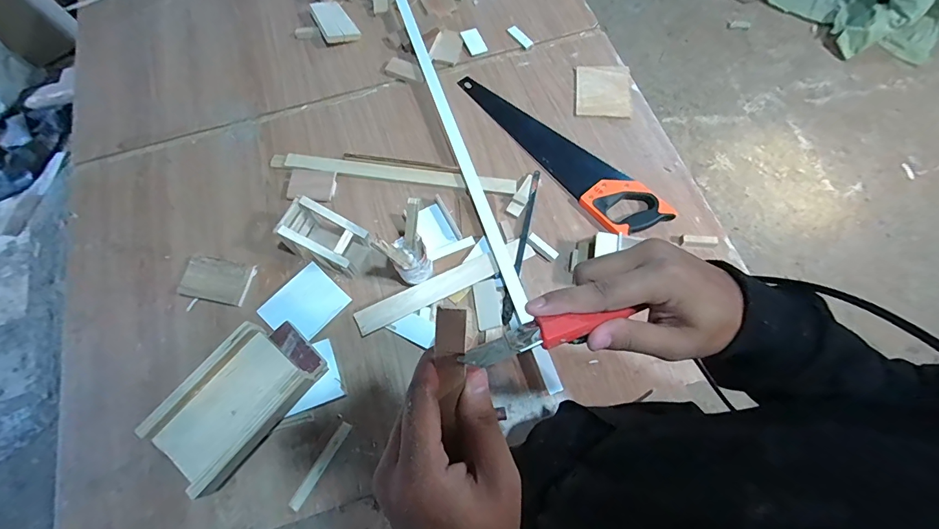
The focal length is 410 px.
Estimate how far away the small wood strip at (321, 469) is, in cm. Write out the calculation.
Edges: (348, 422), (292, 510)
Physical span across the view ≈ 16.4 cm
Apparent span = √((348 − 292)² + (510 − 422)²) = 104 px
Distance from the camera = focal length × physical span / apparent span = 410 × 16.4 / 104 = 64.7 cm
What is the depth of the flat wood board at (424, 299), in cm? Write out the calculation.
Edges: (357, 325), (492, 262)
Physical span across the view ≈ 26.5 cm
Apparent span = √((492 − 357)² + (325 − 262)²) = 149 px
Distance from the camera = focal length × physical span / apparent span = 410 × 26.5 / 149 = 72.9 cm
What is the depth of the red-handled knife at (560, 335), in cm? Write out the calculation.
Edges: (457, 360), (643, 306)
Physical span across the view ≈ 11.7 cm
Apparent span = √((643 − 457)² + (360 − 306)²) = 194 px
Distance from the camera = focal length × physical span / apparent span = 410 × 11.7 / 194 = 24.7 cm
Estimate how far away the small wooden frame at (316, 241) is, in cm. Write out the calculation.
Edges: (276, 224), (363, 271)
Physical span across the view ≈ 17.8 cm
Apparent span = √((363 − 276)² + (271 − 224)²) = 99 px
Distance from the camera = focal length × physical span / apparent span = 410 × 17.8 / 99 = 73.7 cm
